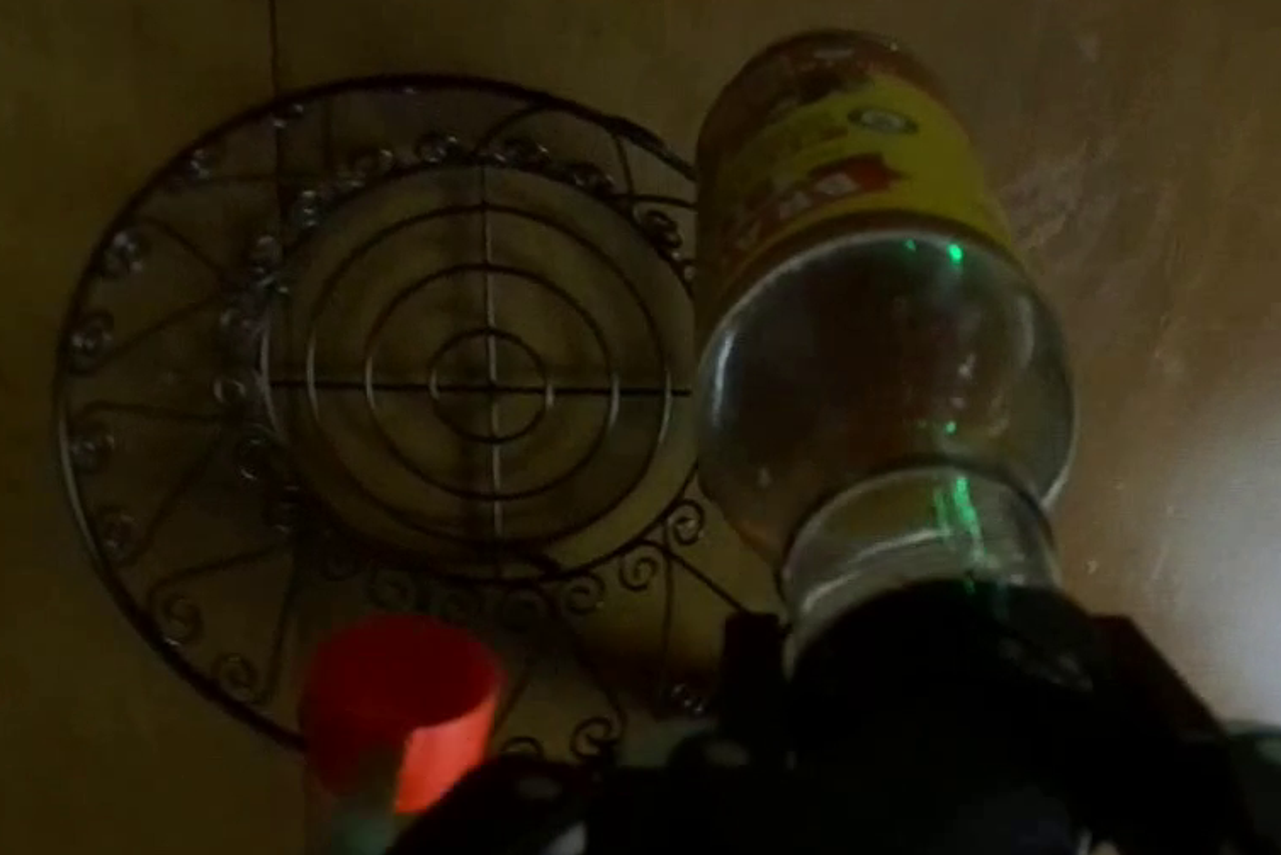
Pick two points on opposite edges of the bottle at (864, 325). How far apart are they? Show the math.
Real size ≈ 5.2 cm
Edge pixels: (696, 368), (1032, 283)
Size in the image = √((1032 - 696)² + (368 - 283)²) = 347 px
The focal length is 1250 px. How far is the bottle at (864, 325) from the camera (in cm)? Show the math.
Depth = focal length × real size / size in the image = 1250 × 5.2 / 347 = 18.7 cm
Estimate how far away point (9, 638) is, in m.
0.632
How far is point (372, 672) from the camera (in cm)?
35.4
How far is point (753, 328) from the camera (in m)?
0.190
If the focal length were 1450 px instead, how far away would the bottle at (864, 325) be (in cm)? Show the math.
Depth = focal length × real size / size in the image = 1450 × 5.2 / 347 = 21.7 cm
